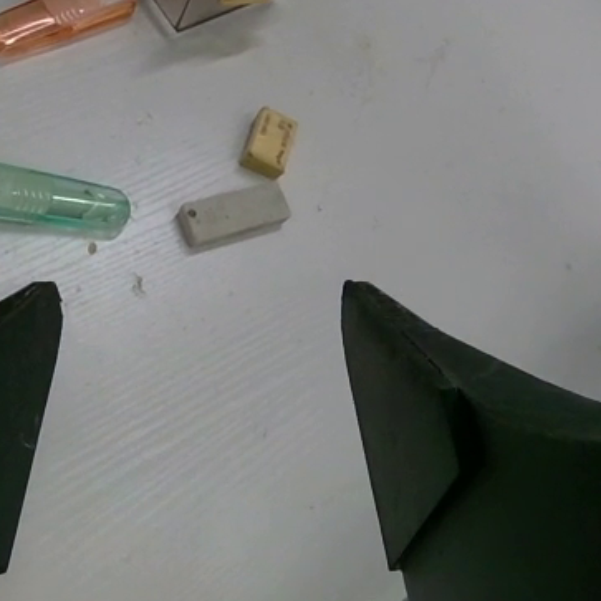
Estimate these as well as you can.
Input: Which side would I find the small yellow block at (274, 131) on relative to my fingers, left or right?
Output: Right.
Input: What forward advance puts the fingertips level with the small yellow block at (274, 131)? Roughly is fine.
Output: 172 mm.
